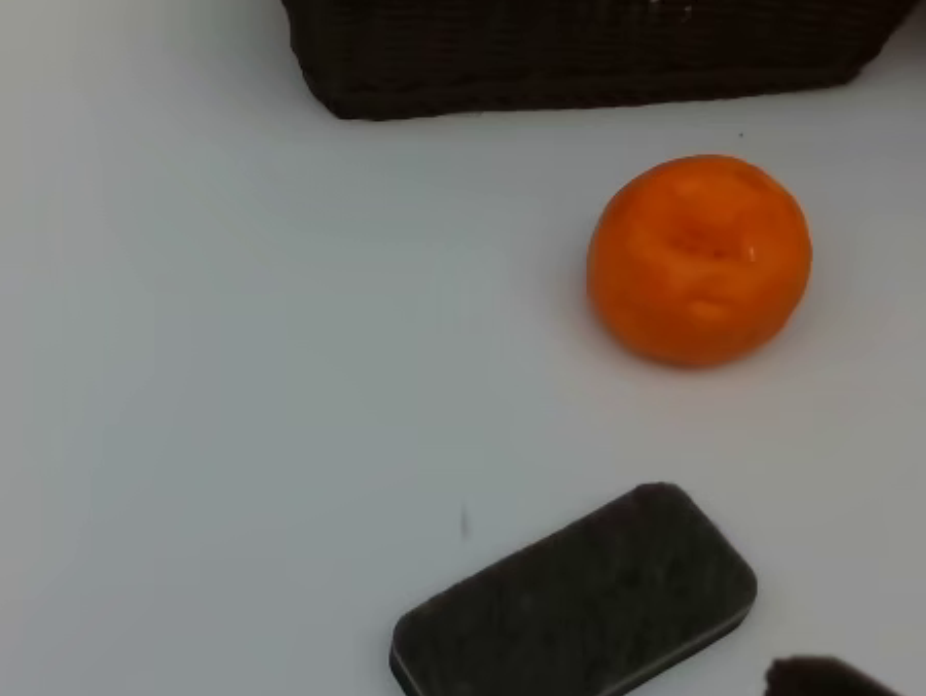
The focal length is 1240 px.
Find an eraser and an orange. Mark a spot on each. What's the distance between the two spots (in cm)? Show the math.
Eraser: at (573, 624), depth ≈ 37.8 cm
Orange: at (698, 260), depth ≈ 42.0 cm
Gap across the image ≈ 12.6 cm
Depth gap = 42.0 - 37.8 = 4.2 cm
Total distance = √(gap across the image² + depth gap²) = √(12.6² + 4.2²) = 13.3 cm
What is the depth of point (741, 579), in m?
0.388
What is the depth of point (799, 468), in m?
0.429
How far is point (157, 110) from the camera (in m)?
0.527
